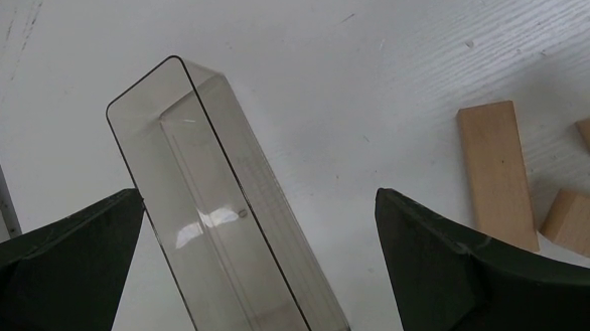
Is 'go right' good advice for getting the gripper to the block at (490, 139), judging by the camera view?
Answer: yes
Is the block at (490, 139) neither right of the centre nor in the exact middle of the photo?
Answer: no
